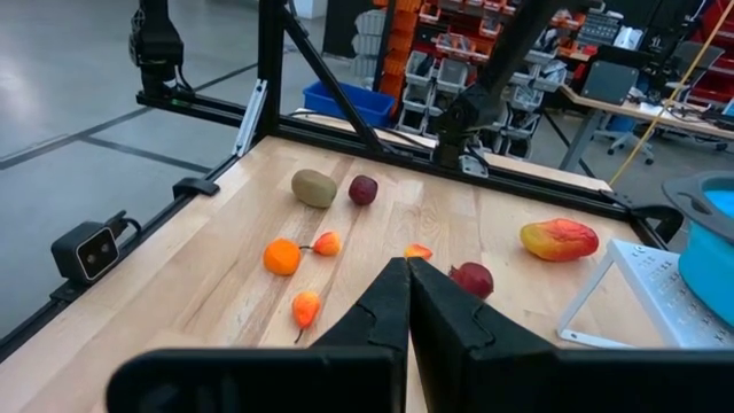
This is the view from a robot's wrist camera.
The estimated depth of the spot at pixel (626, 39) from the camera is 373cm.
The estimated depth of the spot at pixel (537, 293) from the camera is 49cm.
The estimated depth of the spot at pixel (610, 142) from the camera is 376cm.
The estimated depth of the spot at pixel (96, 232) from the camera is 37cm.
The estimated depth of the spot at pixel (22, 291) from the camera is 129cm.
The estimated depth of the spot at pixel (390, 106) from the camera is 244cm.
